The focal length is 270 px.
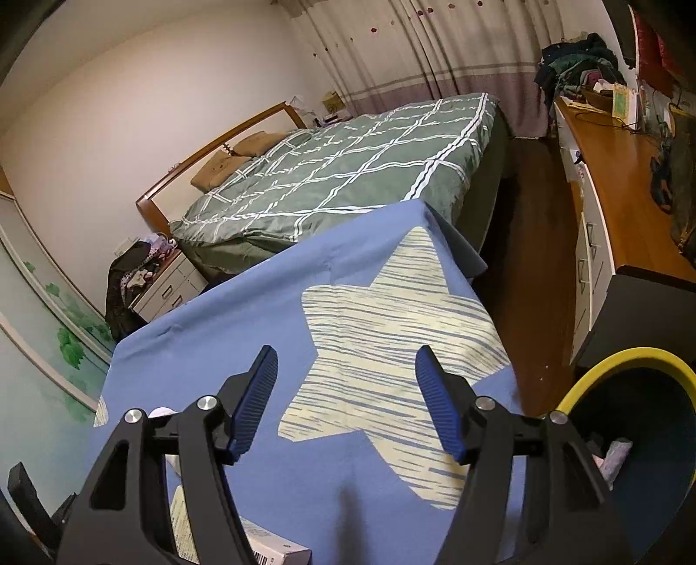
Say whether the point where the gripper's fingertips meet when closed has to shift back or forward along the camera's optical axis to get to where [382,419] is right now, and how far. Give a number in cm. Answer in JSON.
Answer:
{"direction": "forward", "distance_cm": 3.2}

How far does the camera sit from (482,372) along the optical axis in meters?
0.153

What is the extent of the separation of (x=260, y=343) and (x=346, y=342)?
0.098m

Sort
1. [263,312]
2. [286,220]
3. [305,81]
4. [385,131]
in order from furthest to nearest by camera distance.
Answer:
[305,81] > [385,131] > [286,220] > [263,312]

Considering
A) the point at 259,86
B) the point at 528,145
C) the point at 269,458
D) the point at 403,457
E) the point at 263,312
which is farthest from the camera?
the point at 259,86

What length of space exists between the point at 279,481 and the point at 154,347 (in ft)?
1.078

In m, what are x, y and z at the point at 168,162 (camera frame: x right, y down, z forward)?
(-1.542, -1.066, 1.777)

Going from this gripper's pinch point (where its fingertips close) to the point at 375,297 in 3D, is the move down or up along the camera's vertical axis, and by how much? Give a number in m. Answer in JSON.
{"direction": "up", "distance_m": 0.025}

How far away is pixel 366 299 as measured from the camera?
0.239m

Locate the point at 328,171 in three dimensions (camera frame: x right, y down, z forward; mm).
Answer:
(-80, -529, 1168)

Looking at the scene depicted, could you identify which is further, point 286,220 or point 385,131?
point 385,131

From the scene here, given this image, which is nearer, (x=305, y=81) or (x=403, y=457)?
(x=403, y=457)

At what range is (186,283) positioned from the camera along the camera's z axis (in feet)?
5.788

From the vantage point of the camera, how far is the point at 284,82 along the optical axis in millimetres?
2351

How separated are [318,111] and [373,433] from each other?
11.386 feet

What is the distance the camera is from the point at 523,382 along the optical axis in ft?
2.447

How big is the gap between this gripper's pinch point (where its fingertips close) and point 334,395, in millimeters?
76

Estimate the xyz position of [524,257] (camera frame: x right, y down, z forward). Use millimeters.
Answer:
(886, -131, 1109)

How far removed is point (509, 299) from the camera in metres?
1.007

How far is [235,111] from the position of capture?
6.859ft

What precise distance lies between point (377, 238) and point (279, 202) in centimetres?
94.9

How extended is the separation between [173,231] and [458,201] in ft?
6.737

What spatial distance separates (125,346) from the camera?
0.387m

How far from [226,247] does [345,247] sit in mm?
1065

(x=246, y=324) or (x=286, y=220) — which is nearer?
(x=246, y=324)

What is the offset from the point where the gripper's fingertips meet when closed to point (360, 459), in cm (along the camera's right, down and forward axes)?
(0.8, 7.7, 1.8)

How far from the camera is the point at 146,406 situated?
0.872 feet
